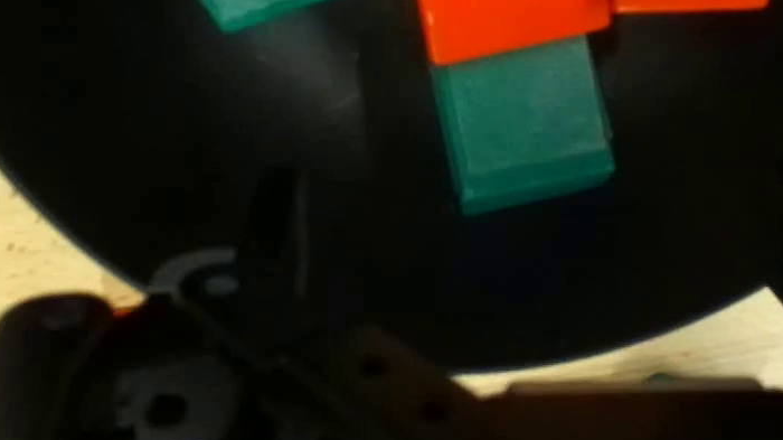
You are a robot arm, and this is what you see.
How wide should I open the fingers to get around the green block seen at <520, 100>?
about 3.2 cm
